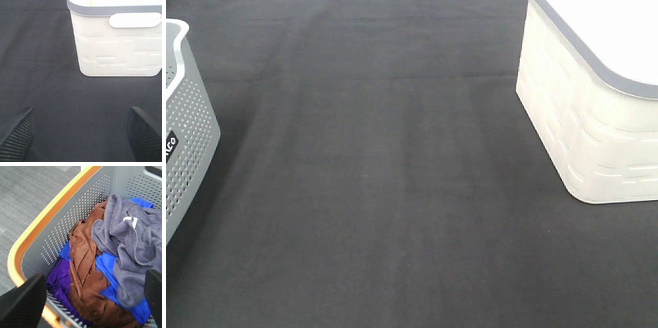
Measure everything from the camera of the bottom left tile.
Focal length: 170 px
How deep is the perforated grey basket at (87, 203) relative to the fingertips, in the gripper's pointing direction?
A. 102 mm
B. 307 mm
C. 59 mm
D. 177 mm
B.

